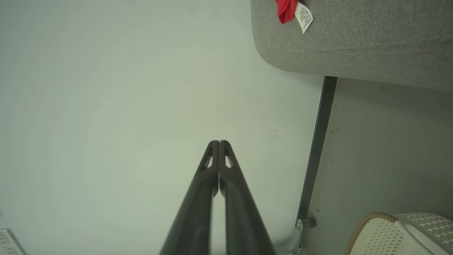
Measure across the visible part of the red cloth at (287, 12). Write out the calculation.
True span ≈ 2.2 cm
Edge pixels: (277, 12), (294, 12)
Span in the image = 294 - 277 = 17 px
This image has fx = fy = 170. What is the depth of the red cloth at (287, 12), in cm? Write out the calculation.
Distance = focal length * true span / span in the image = 170 * 2.2 / 17 = 22.0 cm
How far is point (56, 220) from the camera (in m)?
0.612
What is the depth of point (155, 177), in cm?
62.0
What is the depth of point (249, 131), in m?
0.608
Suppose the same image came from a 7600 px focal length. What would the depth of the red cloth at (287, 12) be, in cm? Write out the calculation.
Distance = focal length * true span / span in the image = 7600 * 2.2 / 17 = 983.5 cm
